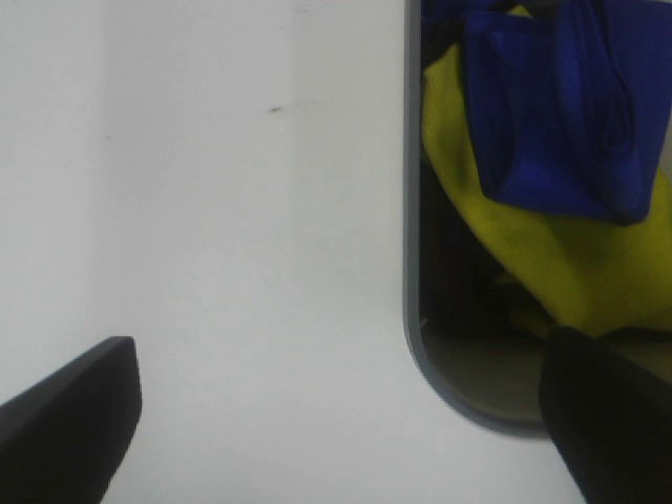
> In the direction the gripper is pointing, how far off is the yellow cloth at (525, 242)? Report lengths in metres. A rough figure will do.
~0.22 m
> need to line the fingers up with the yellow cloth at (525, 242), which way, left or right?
Right
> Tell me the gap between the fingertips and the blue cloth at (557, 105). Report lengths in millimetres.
~279 mm
